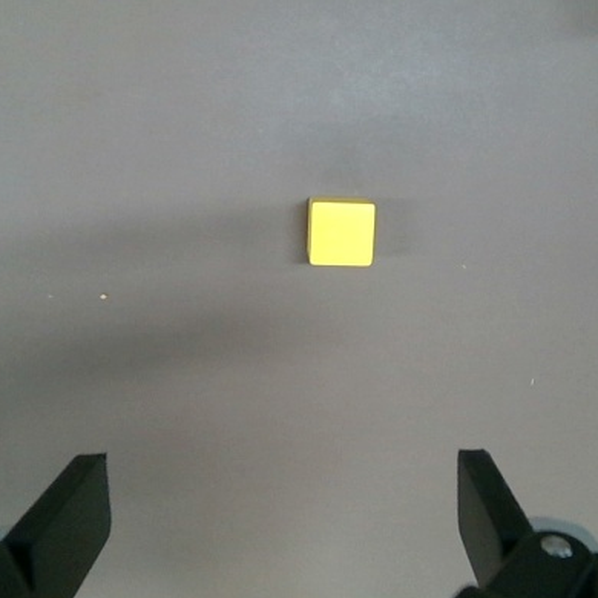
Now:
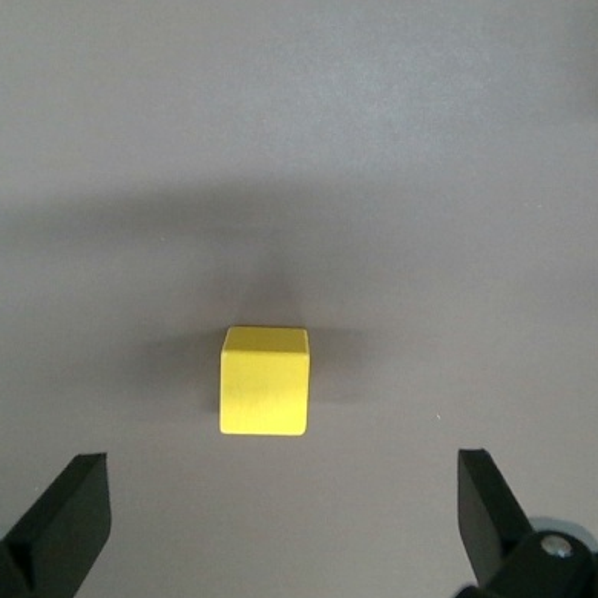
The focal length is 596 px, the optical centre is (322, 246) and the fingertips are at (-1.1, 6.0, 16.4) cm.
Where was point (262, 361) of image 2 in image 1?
[341, 207]
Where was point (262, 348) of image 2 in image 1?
[340, 201]
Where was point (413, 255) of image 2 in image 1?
[447, 143]
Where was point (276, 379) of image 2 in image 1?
[351, 223]
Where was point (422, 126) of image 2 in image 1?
[451, 45]
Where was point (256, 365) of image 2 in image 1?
[336, 210]
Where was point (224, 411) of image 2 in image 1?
[312, 247]
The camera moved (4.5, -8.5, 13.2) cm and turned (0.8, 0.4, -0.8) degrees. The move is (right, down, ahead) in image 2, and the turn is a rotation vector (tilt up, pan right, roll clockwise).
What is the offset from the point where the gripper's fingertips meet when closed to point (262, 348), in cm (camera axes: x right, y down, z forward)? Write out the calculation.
Same point in image 1: (340, 201)
Lens distortion: small
Without the rotation = (340, 201) rotated by (-0.8, -0.4, 0.8) degrees = (336, 210)
Parallax in y = 210 - 348 = -138 px
Pixels from centre = 210 - 246 = -36 px
Depth = (focal length × move down - pixels from centre × move ahead) / parallax = (596 × (-8.5) - (-36) × 13.2) / (-138) = (-5066 - (-475.2)) / (-138) = -4590.8 / (-138) = 33.3 cm
Right of the camera = (x - centre x) × depth / focal length = (262 - 322) × 33.3 / 596 = -3.4 cm
Down from the camera = (y - centre y) × depth / focal length = (348 - 246) × 33.3 / 596 = 5.7 cm
Offset = (right, down, depth) - fingertips = (-3.4, 5.7, 33.3) - (-1.1, 6.0, 16.4) = (-2.3, -0.3, 16.9) cm
Would the fingertips close on that exact spot? no
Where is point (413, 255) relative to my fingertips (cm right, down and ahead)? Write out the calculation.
Same point in image 1: (447, 143)
Lens distortion: small
Without the rotation = (447, 143) rotated by (-0.8, -0.4, 0.8) degrees = (444, 153)
Parallax in y = 153 - 255 = -102 px
Pixels from centre = 153 - 246 = -93 px
Depth = (focal length × move down - pixels from centre × move ahead) / parallax = (596 × (-8.5) - (-93) × 13.2) / (-102) = (-5066 - (-1227.6)) / (-102) = -3838.4 / (-102) = 37.6 cm
Right of the camera = (x - centre x) × depth / focal length = (413 - 322) × 37.6 / 596 = 5.7 cm
Down from the camera = (y - centre y) × depth / focal length = (255 - 246) × 37.6 / 596 = 0.6 cm
Offset = (right, down, depth) - fingertips = (5.7, 0.6, 37.6) - (-1.1, 6.0, 16.4) = (6.8, -5.4, 21.2) cm
Would the fingertips close on that exact spot? no
